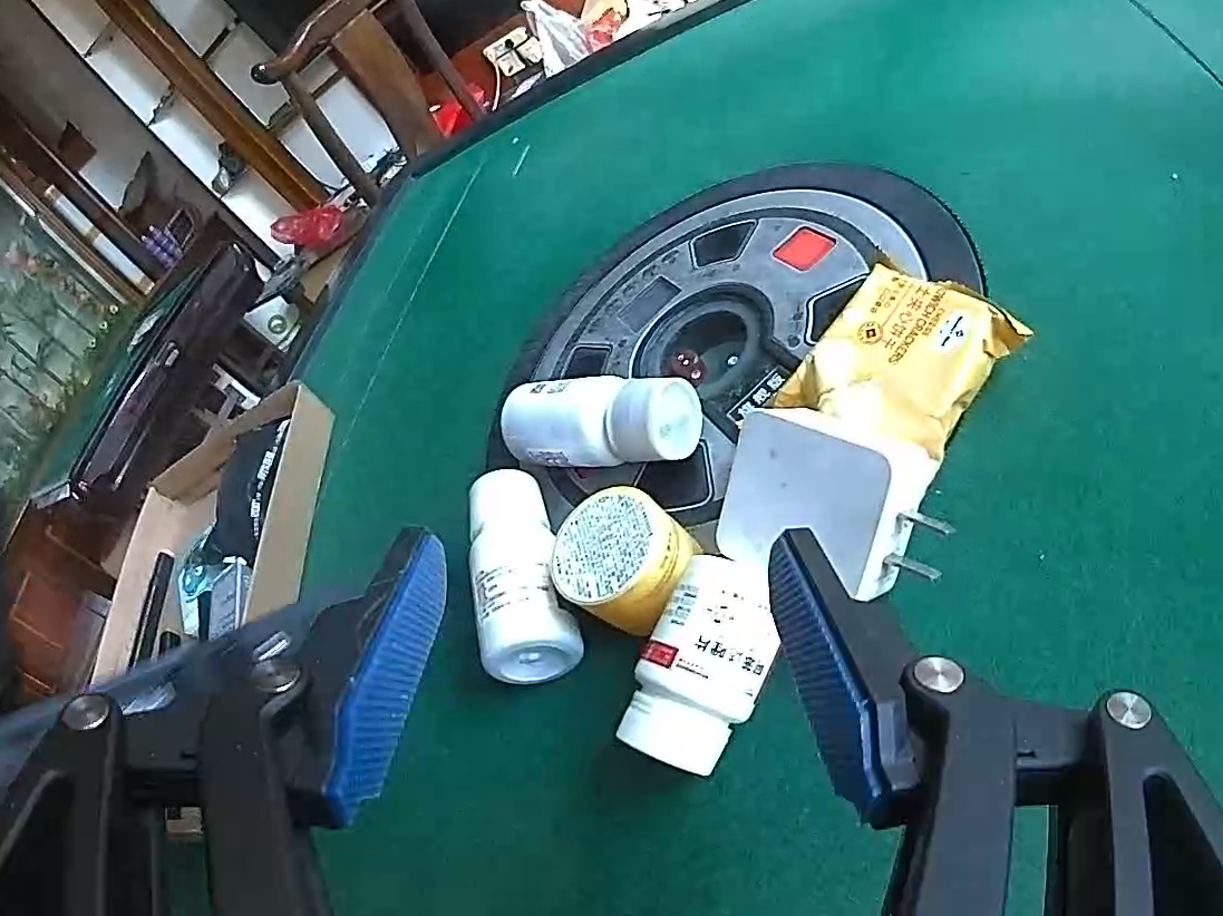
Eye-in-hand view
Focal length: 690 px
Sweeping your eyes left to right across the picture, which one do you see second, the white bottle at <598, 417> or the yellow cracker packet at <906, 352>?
the yellow cracker packet
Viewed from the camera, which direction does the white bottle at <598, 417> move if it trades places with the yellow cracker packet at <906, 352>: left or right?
right
